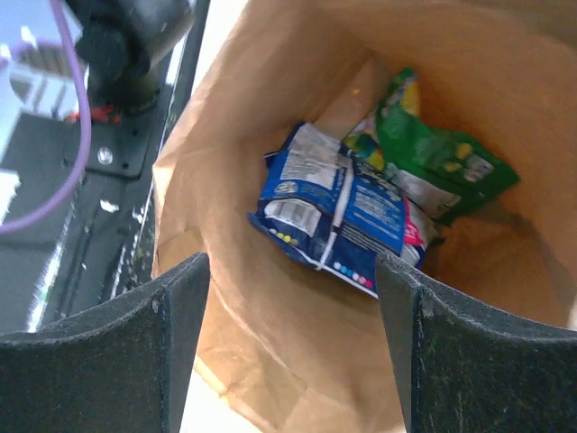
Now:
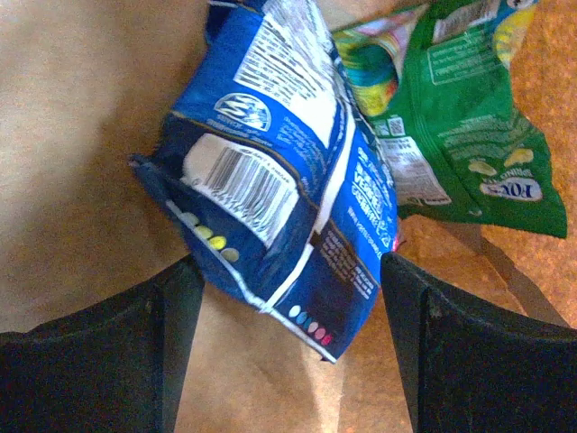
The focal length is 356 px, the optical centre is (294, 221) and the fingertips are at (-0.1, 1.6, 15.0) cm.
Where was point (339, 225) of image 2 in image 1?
[351, 221]
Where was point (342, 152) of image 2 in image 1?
[343, 189]
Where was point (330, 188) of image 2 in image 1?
[338, 206]
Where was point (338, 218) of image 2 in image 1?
[349, 218]
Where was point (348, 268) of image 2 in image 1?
[367, 243]
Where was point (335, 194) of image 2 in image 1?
[343, 208]
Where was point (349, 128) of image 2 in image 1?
[347, 178]
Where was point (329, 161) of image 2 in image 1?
[335, 195]
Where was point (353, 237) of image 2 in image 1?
[364, 227]
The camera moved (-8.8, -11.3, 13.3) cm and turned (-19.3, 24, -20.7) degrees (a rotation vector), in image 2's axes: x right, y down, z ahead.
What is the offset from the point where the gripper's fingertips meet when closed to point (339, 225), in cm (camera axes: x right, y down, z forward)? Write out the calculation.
In image 1: (351, 221)
Lens distortion: small
With the camera's turn undone = (351, 221) rotated by (19.3, -24, 20.7) degrees = (220, 90)
Shift in y = 90 - 225 = -135 px
Pixels from centre = 90 - 221 = -131 px
Depth = (focal length · move down - pixels from centre · move ahead) / shift = (356 · (-11.3) - (-131) · 13.3) / (-135) = (-4022.8 - (-1742.3)) / (-135) = -2280.5 / (-135) = 16.9 cm
Right of the camera = (x - centre x) · depth / focal length = (339 - 294) · 16.9 / 356 = 2.1 cm
Down from the camera = (y - centre y) · depth / focal length = (225 - 221) · 16.9 / 356 = 0.2 cm
From the fingertips = (right, down, depth) - fingertips = (2.1, 0.2, 16.9) - (-0.1, 1.6, 15.0) = (2.2, -1.4, 1.9) cm
Between the fingers? no
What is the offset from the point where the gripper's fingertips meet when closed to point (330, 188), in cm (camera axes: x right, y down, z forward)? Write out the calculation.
In image 1: (338, 206)
Lens distortion: small
With the camera's turn undone = (338, 206) rotated by (19.3, -24, 20.7) degrees = (212, 67)
Shift in y = 67 - 188 = -121 px
Pixels from centre = 67 - 221 = -154 px
Depth = (focal length · move down - pixels from centre · move ahead) / shift = (356 · (-11.3) - (-154) · 13.3) / (-121) = (-4022.8 - (-2048.2)) / (-121) = -1974.6 / (-121) = 16.3 cm
Right of the camera = (x - centre x) · depth / focal length = (330 - 294) · 16.3 / 356 = 1.6 cm
Down from the camera = (y - centre y) · depth / focal length = (188 - 221) · 16.3 / 356 = -1.5 cm
From the fingertips = (right, down, depth) - fingertips = (1.6, -1.5, 16.3) - (-0.1, 1.6, 15.0) = (1.7, -3.1, 1.3) cm
Between the fingers? no
